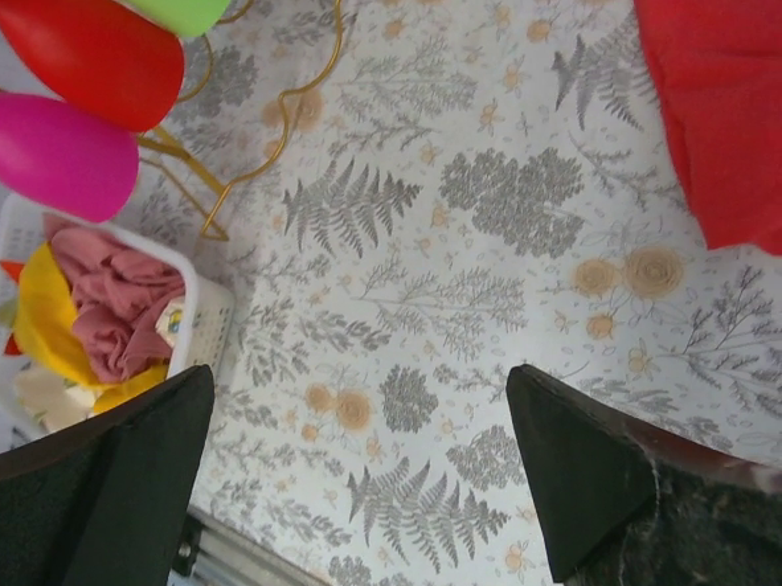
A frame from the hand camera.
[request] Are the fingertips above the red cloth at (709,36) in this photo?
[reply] No.
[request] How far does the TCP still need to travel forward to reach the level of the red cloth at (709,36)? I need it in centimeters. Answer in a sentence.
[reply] Looking down the gripper's axis, the fingertips are behind the red cloth at (709,36) by 28.5 cm.
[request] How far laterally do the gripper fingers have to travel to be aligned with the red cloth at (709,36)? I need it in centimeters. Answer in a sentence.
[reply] The left/right gap between the gripper fingers and the red cloth at (709,36) measures 23.6 cm right.
